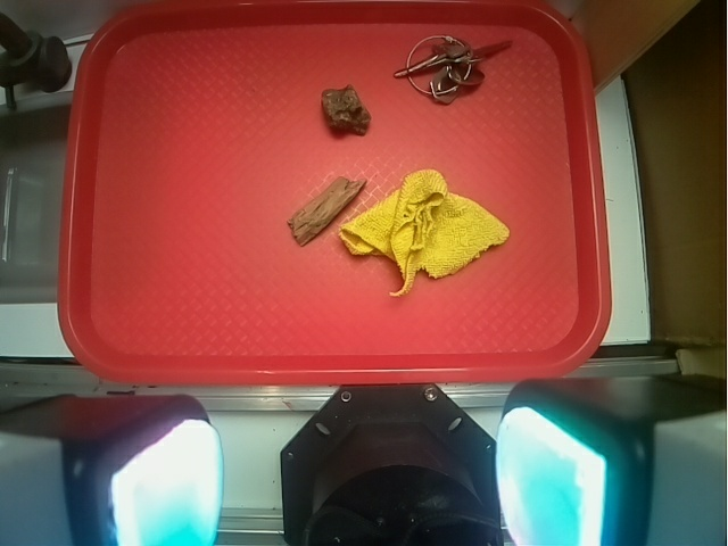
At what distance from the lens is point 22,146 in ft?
0.990

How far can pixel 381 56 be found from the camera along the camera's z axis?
0.961ft

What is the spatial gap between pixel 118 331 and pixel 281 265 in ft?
0.442

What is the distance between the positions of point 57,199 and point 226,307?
0.178 metres

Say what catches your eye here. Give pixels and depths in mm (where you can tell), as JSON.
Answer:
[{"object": "chip", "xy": [323, 208], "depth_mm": 272}, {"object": "metal key ring", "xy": [446, 63]}, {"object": "tray", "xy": [171, 284], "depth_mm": 281}, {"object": "cloth", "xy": [427, 231]}]

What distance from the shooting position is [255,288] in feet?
0.919

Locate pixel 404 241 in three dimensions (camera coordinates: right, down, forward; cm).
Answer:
(4.0, -2.5, 25.8)

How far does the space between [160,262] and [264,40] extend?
19.6 cm

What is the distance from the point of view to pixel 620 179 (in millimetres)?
297

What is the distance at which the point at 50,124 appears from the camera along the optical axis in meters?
0.303

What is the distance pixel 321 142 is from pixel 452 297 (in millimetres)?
154

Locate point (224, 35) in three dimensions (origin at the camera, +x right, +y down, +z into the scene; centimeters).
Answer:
(-9.9, -19.9, 29.6)

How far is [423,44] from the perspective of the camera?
29.2 centimetres

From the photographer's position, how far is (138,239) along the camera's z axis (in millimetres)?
283

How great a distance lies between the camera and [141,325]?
27.9 cm
